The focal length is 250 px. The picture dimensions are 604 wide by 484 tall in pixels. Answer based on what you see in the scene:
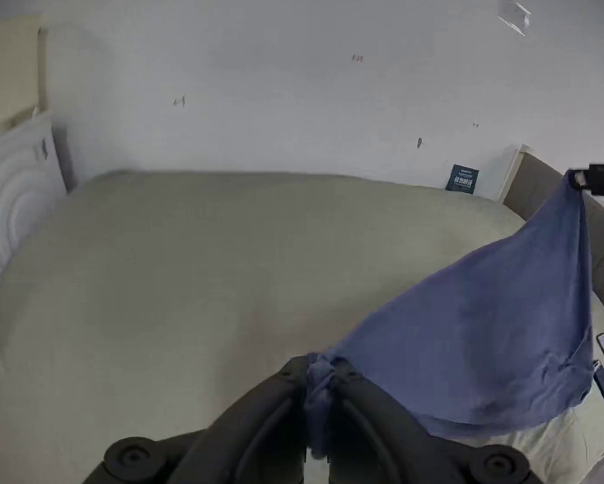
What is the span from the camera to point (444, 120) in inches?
34.44

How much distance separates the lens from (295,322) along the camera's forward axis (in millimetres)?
414

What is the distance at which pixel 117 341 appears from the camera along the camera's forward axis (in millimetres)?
335

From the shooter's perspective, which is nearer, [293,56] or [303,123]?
[293,56]

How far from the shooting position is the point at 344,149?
0.944 metres

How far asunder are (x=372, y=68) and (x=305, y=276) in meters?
0.797

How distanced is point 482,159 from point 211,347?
133.0cm

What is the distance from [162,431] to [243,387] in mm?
139

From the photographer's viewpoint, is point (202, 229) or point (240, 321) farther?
point (202, 229)

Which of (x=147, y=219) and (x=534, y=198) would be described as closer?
(x=147, y=219)

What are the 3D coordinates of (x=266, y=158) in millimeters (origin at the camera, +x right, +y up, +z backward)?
(-143, 327, -946)

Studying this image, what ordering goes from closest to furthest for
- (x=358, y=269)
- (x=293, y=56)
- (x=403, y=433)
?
(x=403, y=433), (x=358, y=269), (x=293, y=56)

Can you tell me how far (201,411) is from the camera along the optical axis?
276mm

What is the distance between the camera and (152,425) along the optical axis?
0.802ft

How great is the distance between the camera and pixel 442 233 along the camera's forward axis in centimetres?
70.1

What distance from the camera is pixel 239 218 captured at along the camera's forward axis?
0.662 metres

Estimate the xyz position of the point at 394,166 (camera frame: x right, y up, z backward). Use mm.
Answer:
(391, 328, -998)

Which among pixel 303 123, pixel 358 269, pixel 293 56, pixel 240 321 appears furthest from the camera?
pixel 303 123

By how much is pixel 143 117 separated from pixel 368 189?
0.940m

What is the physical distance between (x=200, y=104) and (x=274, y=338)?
85.8cm

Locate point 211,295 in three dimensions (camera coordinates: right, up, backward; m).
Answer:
(-0.171, -0.097, -0.443)

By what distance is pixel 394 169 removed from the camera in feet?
3.293

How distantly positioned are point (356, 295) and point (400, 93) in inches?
32.03
